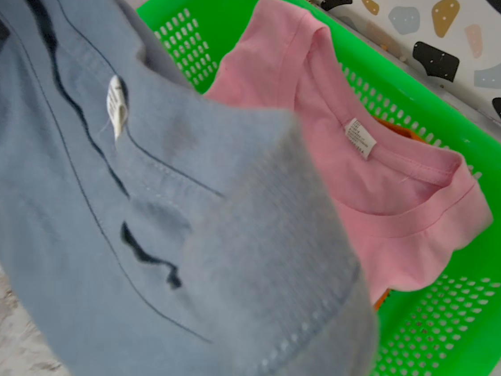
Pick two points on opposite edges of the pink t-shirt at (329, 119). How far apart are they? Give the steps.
Real size ≈ 24.3 cm
Edge pixels: (250, 22), (446, 265)
Apparent size = √((446 - 250)² + (265 - 22)²) = 312 px
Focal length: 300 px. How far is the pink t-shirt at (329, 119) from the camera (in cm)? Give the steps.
Depth = focal length · real size / apparent size = 300 · 24.3 / 312 = 23.4 cm
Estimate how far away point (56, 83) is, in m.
0.138
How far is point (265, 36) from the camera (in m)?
0.259
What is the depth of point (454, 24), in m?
0.307
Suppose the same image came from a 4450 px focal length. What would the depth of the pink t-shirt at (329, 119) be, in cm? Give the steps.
Depth = focal length · real size / apparent size = 4450 · 24.3 / 312 = 346.6 cm
